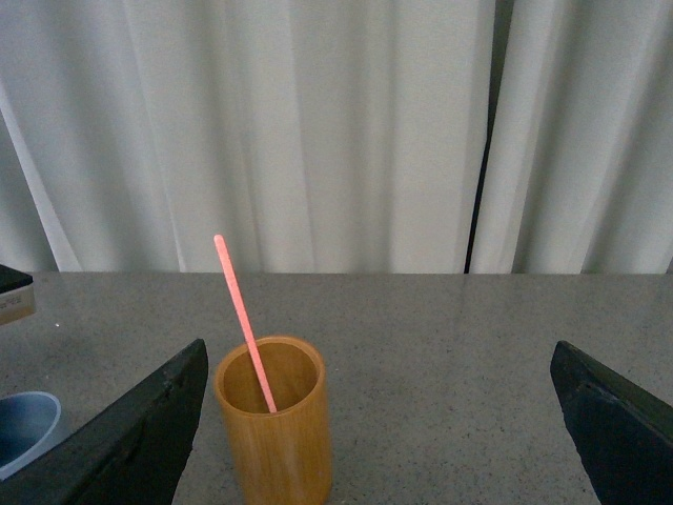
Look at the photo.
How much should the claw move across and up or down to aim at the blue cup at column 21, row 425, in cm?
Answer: Left 24.5 cm; down 19.4 cm.
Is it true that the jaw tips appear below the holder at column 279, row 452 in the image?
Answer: No.
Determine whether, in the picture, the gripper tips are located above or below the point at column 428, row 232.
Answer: Below.
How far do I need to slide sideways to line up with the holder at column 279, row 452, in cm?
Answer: Left 4.6 cm.
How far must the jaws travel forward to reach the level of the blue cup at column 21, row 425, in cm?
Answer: 12.9 cm.
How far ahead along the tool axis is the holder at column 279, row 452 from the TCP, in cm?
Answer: 9.5 cm.
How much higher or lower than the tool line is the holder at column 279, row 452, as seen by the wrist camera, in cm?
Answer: Down 17.6 cm.
